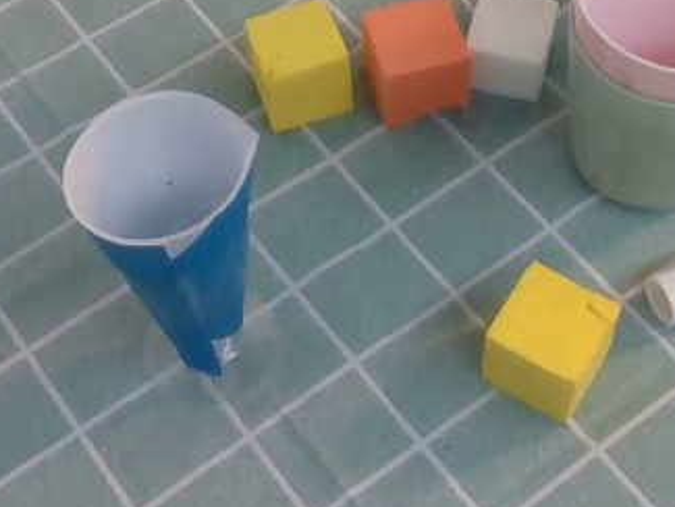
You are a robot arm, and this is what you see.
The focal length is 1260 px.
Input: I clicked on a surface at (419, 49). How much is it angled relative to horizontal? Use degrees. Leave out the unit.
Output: 1
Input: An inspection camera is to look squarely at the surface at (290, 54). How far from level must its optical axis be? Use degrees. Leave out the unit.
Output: 89
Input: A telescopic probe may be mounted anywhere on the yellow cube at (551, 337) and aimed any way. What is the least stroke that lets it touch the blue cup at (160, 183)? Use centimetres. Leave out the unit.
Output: 8
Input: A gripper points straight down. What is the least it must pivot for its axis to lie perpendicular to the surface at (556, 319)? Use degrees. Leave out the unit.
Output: 0
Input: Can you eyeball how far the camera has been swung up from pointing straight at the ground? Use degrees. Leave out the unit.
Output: 30
